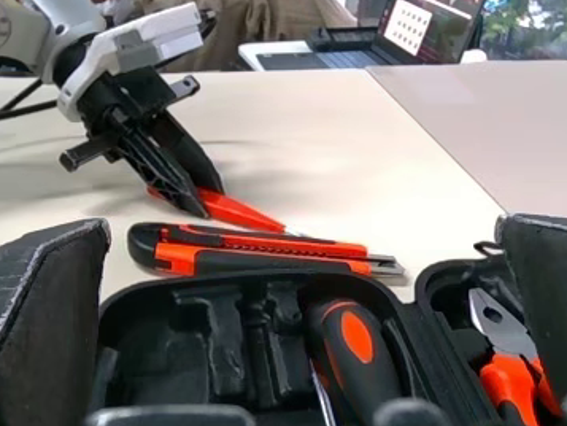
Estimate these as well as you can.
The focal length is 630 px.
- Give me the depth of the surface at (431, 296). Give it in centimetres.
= 31.1
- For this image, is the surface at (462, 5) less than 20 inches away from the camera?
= No
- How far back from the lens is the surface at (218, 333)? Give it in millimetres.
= 281
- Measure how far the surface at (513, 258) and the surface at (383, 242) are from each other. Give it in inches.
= 11.8
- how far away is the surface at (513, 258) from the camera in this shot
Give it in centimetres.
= 10.0
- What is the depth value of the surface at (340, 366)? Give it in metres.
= 0.263
